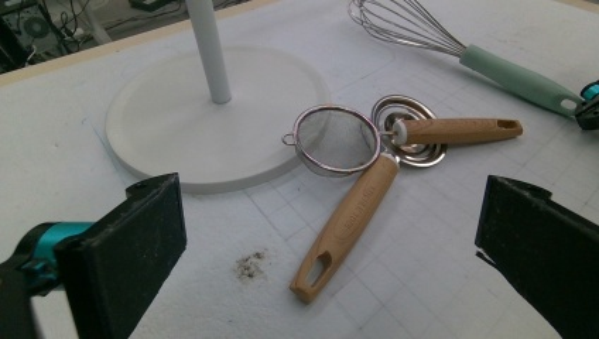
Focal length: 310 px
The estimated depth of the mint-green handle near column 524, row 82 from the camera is 0.300 m.
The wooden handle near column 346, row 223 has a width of 0.021 m.
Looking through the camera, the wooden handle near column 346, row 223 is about 0.197 m away.
